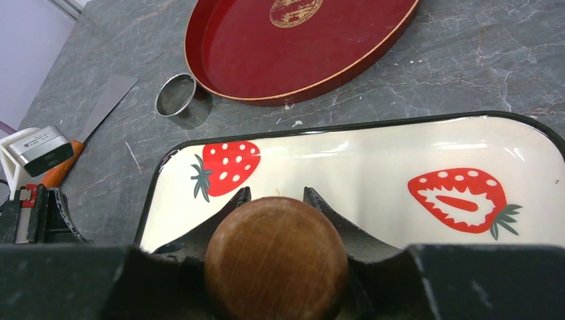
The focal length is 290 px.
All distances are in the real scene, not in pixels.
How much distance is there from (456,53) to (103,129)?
1.511 feet

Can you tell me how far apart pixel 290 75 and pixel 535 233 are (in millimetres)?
243

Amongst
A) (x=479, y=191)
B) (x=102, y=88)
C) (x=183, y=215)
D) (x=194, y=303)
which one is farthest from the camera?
(x=102, y=88)

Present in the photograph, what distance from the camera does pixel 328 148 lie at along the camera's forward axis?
0.26 m

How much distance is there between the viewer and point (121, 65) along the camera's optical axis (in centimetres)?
48.5

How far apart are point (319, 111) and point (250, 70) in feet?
0.37

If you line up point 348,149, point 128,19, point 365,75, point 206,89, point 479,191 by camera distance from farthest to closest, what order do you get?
point 128,19, point 206,89, point 365,75, point 348,149, point 479,191

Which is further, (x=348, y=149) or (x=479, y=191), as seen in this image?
(x=348, y=149)

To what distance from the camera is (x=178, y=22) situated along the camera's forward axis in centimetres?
46.1

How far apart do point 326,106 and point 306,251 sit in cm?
22.5

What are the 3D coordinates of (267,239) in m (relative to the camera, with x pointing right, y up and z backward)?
(-0.003, -0.020, -0.074)

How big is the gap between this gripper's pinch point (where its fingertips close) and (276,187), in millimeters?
115

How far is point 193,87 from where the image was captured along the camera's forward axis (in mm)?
347

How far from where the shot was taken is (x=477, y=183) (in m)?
0.20

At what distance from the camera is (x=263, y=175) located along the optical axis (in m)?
0.28

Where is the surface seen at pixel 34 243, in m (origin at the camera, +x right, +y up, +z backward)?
(-0.204, -0.067, -0.235)

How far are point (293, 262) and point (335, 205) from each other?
0.556 ft

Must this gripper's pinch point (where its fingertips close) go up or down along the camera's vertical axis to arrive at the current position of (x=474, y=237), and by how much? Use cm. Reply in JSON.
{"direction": "down", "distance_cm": 3.3}

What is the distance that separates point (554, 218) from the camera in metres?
0.17

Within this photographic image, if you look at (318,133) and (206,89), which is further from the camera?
(206,89)

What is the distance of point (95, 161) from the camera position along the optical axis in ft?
1.34

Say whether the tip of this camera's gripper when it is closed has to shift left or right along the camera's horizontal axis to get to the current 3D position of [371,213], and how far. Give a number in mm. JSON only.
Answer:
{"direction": "right", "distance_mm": 71}

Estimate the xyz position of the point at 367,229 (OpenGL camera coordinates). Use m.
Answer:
(0.065, -0.052, -0.218)

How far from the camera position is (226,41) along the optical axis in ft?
1.26

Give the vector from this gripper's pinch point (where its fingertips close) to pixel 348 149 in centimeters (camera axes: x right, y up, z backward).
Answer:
(5.9, 2.8, -9.9)

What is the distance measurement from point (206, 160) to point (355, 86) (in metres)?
0.17

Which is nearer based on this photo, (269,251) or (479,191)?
(269,251)
